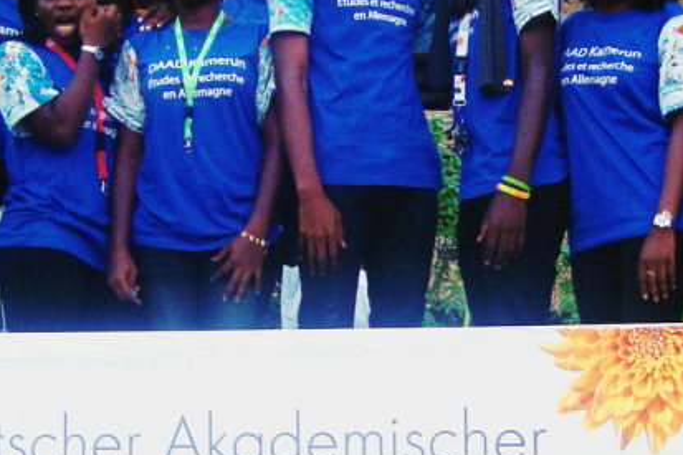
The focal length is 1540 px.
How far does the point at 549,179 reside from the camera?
4324mm

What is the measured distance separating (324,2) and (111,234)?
3.02ft

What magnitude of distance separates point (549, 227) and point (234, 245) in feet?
2.95

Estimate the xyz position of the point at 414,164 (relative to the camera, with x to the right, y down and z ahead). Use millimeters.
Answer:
(205, -177, 4313)

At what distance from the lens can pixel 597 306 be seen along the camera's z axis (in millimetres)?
4307

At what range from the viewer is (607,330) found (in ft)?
12.6

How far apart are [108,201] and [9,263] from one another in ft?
1.14

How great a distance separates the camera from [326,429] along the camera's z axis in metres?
3.89

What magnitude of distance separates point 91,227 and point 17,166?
291 mm

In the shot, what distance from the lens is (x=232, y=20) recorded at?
15.3ft

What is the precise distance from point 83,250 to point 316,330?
0.84 meters

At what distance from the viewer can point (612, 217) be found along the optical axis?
4.23m

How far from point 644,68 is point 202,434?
1597 mm

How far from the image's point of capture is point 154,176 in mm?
4518

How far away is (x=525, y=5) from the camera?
4309mm

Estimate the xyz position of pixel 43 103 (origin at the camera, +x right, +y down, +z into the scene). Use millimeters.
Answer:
(-856, -358, 4460)

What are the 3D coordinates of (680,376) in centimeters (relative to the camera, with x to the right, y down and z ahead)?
(85, 37, 382)

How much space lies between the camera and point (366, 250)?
4367mm
